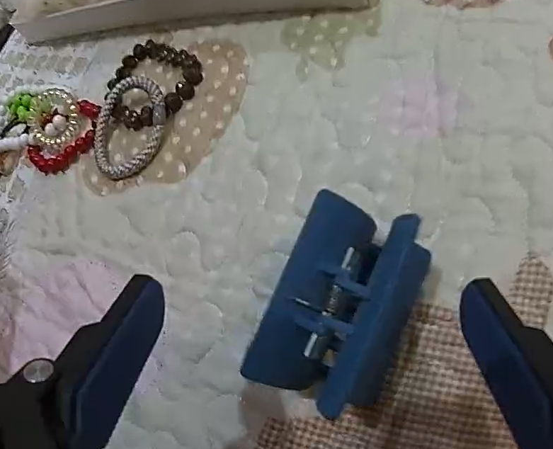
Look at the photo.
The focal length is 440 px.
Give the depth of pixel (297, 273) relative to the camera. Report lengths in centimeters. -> 12.8 centimeters
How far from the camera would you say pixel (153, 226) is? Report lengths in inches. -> 8.4 inches
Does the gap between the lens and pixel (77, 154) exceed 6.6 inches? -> yes
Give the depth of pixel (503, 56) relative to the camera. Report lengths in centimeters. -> 16.7 centimeters
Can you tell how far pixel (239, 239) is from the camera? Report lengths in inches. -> 7.5 inches
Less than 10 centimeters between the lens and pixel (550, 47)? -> no
